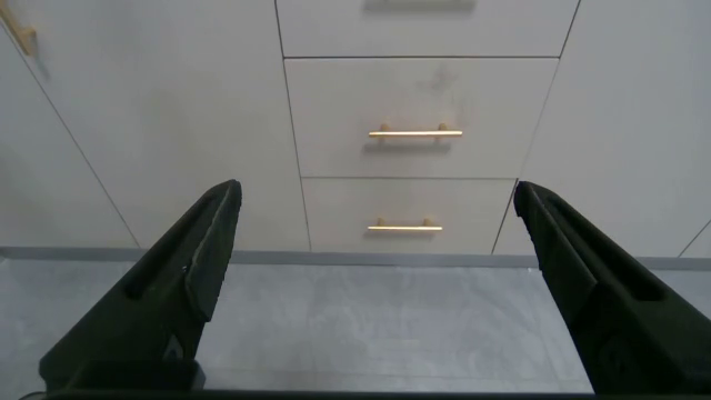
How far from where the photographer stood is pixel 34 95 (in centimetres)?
62.9

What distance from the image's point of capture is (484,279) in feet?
2.886

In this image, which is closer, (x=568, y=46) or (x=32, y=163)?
(x=568, y=46)

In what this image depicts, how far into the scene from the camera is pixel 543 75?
22.69 inches

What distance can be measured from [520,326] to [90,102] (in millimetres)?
946

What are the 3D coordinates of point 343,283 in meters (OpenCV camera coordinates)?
(-0.023, 0.201, 0.872)

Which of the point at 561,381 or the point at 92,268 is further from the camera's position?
the point at 92,268

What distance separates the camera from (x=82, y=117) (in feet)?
2.155

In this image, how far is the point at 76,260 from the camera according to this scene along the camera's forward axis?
3.143 feet

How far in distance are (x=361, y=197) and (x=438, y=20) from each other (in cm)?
37.1

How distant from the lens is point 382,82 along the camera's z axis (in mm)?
593

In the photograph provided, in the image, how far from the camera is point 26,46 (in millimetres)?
560

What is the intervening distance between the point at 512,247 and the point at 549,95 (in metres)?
0.397

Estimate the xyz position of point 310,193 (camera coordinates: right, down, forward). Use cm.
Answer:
(-9.1, -1.2, 77.0)

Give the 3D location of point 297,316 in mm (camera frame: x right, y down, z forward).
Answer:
(-126, 261, 817)

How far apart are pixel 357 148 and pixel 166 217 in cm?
47.8

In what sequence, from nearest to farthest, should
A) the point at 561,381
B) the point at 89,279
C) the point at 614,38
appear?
the point at 614,38
the point at 561,381
the point at 89,279

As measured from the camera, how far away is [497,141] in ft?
2.182

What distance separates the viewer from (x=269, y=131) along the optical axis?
666 millimetres

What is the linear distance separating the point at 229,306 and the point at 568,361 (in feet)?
2.401

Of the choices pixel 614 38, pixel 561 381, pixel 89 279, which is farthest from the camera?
pixel 89 279

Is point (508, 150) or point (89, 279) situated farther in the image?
point (89, 279)

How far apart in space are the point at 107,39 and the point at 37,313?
2.254 ft
